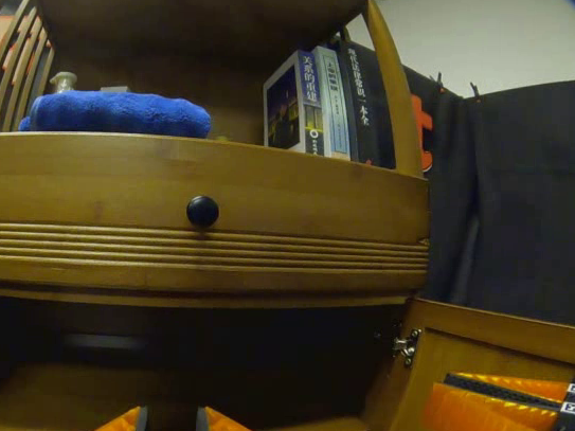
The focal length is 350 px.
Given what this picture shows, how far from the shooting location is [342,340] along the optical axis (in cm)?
48.9

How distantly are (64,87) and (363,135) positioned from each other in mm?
454

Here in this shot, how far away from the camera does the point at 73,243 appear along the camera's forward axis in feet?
0.725

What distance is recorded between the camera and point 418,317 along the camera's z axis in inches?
13.72

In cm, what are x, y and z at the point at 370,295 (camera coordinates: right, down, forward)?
(8.8, 8.8, 33.2)

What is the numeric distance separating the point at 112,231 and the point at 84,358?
0.382 meters

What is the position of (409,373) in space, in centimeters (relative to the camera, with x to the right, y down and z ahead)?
(15.5, 19.2, 33.6)

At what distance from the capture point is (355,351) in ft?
1.484

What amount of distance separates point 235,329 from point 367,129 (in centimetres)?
43.1

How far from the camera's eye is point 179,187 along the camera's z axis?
0.848 ft

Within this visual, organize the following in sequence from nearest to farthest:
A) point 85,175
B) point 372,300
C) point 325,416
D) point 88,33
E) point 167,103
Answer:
point 85,175
point 167,103
point 372,300
point 325,416
point 88,33

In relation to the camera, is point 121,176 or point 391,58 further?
point 391,58

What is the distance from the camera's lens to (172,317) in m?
0.533

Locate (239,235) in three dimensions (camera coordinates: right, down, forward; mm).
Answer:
(-39, 19, 275)

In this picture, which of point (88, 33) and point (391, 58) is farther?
point (88, 33)

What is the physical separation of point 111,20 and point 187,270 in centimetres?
58.1

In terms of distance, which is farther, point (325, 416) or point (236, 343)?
point (236, 343)

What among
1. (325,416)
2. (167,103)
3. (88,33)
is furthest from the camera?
(88,33)

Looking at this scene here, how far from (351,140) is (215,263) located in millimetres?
295

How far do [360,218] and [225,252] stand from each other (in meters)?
0.139

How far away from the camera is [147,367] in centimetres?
46.2

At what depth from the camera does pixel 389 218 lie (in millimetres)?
342

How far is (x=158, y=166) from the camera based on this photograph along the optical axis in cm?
25.4
